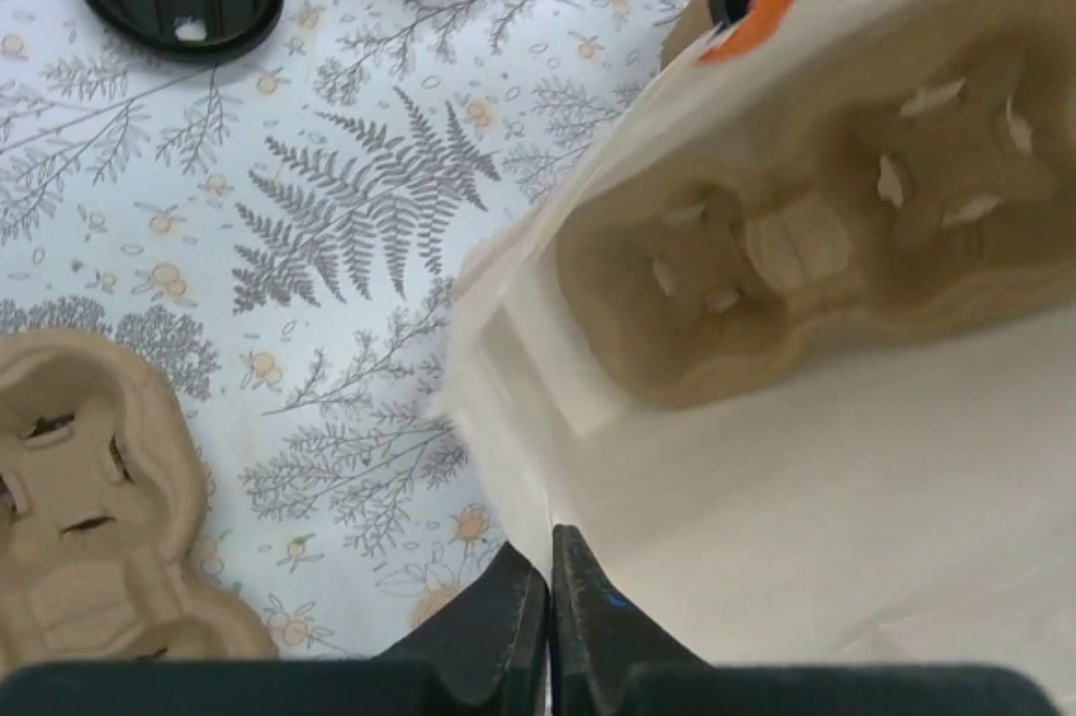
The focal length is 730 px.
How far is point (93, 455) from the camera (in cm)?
31.1
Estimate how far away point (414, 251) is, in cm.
38.4
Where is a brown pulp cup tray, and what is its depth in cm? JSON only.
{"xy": [948, 175], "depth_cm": 20.9}
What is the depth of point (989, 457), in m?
0.21
